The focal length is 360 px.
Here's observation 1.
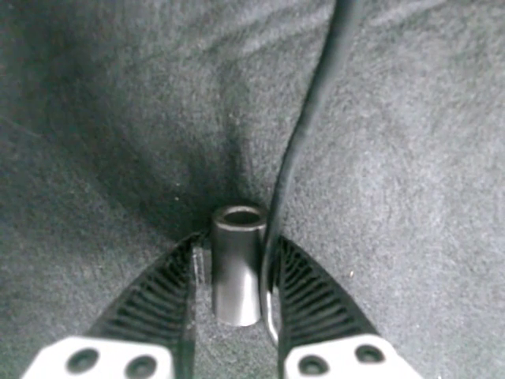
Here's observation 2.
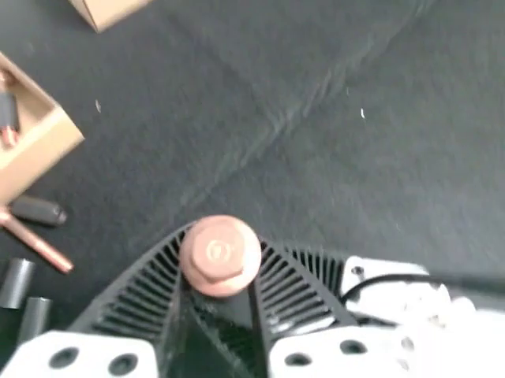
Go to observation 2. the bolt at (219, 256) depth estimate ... 3.9 inches.
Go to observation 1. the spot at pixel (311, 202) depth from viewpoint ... 7.0 inches.
